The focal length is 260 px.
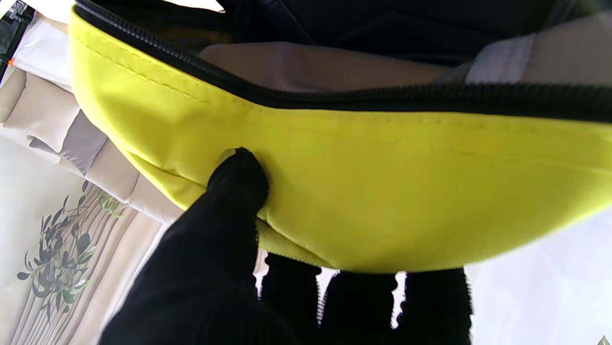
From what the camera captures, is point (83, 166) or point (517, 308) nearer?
point (517, 308)

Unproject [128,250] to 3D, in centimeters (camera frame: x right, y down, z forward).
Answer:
(-39.0, 17.1, 61.7)

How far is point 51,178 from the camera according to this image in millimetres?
725

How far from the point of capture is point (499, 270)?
1.535ft

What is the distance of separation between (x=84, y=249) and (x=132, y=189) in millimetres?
195

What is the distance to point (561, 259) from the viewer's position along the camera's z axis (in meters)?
0.445

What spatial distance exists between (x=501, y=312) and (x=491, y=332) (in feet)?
0.125

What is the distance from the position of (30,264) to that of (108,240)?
0.241 metres

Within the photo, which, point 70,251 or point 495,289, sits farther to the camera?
point 70,251

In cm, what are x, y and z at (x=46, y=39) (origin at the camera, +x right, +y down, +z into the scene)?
(-78.4, -43.9, 81.1)

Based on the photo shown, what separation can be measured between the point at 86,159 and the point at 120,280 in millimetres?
369

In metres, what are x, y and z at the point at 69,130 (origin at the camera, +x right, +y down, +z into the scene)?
(-0.661, -0.141, 0.765)

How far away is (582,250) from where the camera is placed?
1.440ft

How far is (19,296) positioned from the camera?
653 mm

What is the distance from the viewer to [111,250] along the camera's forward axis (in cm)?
63.3

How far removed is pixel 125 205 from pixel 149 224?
9.2cm

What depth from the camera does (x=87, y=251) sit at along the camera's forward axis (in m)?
0.649

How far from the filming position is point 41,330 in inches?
24.69

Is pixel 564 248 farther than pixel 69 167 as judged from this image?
No

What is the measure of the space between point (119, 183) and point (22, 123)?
1.400 feet

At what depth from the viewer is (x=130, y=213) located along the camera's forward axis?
64.2 cm
